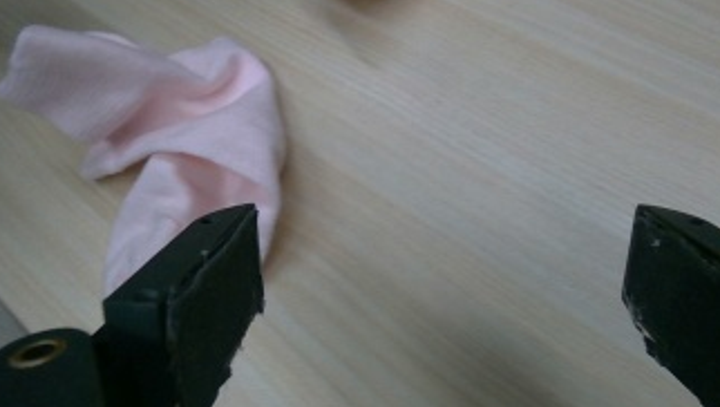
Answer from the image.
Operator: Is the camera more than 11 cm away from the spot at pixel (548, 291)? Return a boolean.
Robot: True
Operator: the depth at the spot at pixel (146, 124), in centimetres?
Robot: 18.4 cm.
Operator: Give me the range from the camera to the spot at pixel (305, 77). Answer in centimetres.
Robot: 19.1 cm.
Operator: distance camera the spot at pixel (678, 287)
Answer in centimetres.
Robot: 7.5 cm.
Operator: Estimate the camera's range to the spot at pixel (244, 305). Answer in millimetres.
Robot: 83 mm.
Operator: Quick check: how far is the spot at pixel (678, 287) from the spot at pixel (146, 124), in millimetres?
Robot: 175 mm.
